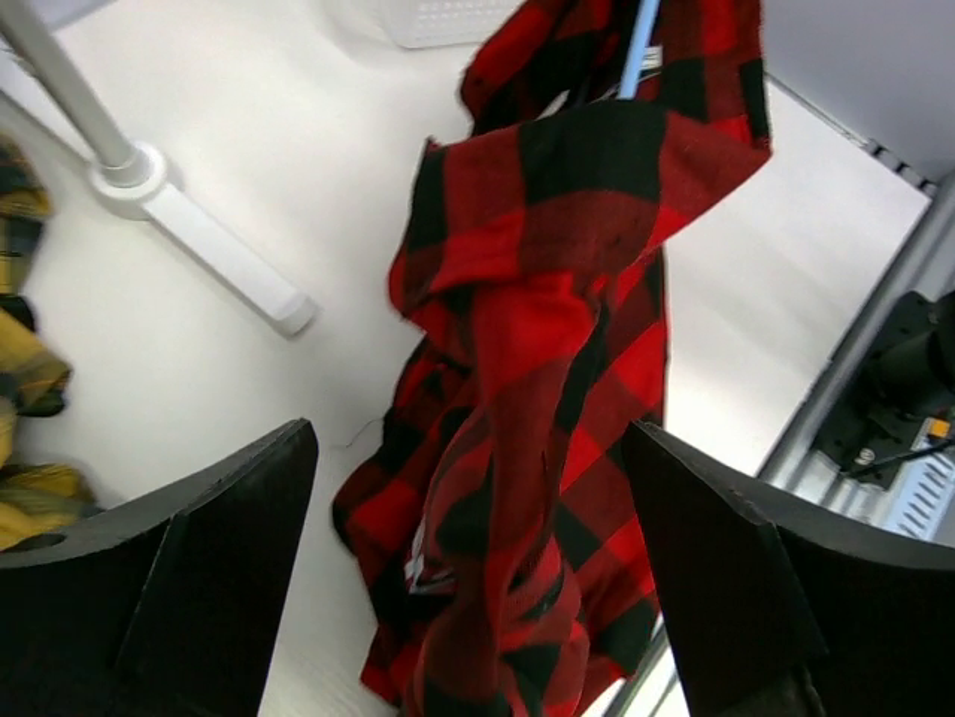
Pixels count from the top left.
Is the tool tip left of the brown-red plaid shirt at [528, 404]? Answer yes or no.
Yes
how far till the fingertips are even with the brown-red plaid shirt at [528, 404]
0.6 centimetres ahead.
